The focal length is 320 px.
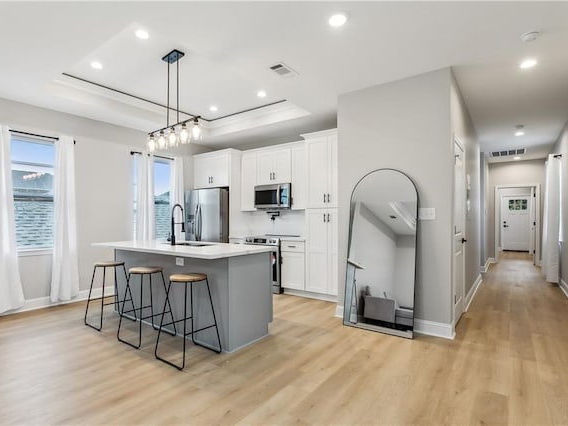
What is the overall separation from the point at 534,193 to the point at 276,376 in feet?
31.9

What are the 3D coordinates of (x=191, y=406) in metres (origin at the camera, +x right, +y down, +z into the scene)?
(-0.59, 1.23, 2.01)

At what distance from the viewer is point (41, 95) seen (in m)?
3.94

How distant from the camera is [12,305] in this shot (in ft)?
12.9

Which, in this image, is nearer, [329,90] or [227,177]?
[329,90]

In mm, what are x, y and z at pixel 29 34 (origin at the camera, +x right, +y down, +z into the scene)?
(-2154, -1510, 2655)

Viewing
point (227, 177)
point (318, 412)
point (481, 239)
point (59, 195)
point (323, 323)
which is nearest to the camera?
point (318, 412)

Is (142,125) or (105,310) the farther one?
(142,125)

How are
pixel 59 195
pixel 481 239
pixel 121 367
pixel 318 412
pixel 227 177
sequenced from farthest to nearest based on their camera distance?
pixel 481 239, pixel 227 177, pixel 59 195, pixel 121 367, pixel 318 412

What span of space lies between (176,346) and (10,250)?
2702 mm

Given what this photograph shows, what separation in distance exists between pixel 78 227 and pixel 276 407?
4124 mm

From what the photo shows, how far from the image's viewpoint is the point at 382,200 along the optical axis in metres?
3.61

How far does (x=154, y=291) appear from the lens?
3.60m

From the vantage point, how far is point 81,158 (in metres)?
4.72

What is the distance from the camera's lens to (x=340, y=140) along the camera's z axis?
3935 mm

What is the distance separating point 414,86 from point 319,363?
9.52 ft

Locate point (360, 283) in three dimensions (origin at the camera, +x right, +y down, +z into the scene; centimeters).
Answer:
(86, 80, 363)

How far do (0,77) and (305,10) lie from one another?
3450 millimetres

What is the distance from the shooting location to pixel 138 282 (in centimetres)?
382

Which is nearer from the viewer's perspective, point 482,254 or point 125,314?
point 125,314

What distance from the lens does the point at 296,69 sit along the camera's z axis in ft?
10.8

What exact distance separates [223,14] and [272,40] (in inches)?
20.3

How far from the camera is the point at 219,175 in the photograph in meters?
5.97
